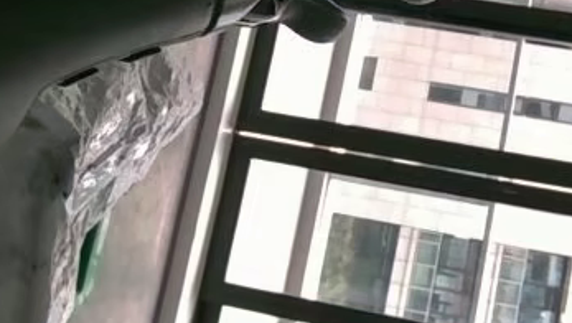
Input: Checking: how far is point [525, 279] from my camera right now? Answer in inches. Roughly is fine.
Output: 103 in
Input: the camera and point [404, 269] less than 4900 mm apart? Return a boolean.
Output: True
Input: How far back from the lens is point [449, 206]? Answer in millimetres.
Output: 2750 mm
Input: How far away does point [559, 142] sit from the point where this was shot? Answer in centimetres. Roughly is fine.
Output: 265 cm
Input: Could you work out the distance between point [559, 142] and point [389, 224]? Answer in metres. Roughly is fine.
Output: 0.74 m
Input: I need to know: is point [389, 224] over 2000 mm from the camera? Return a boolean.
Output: True
